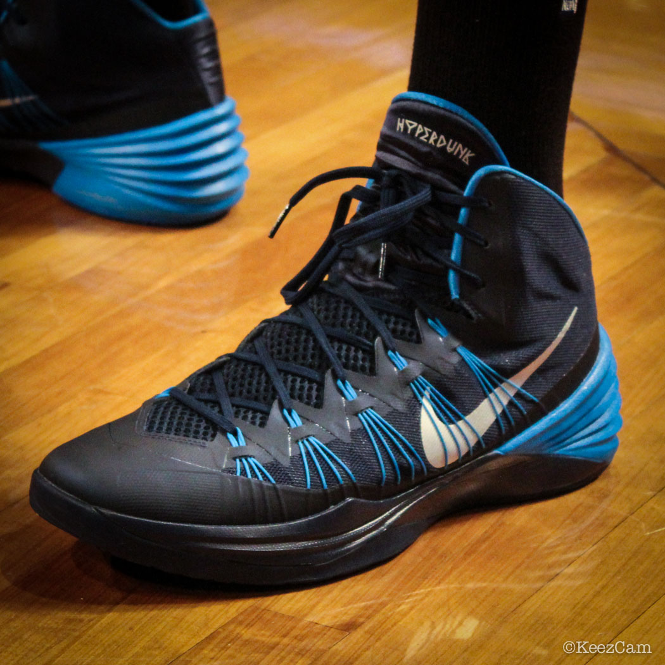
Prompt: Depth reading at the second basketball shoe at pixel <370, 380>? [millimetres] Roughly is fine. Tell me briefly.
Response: 698 mm, roughly.

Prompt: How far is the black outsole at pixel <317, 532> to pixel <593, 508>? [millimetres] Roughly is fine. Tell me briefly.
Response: Just about 171 mm.

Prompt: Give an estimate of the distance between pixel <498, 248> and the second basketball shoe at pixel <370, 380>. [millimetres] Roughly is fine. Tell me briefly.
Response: About 99 mm apart.

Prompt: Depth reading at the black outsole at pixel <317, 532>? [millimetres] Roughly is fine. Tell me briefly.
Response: 681 mm.

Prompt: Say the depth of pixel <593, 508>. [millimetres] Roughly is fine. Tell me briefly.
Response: 745 mm, roughly.

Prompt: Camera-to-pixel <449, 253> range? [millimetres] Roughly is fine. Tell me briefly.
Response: Roughly 705 mm.

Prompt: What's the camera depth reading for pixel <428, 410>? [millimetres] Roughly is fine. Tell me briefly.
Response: Somewhere near 703 mm.

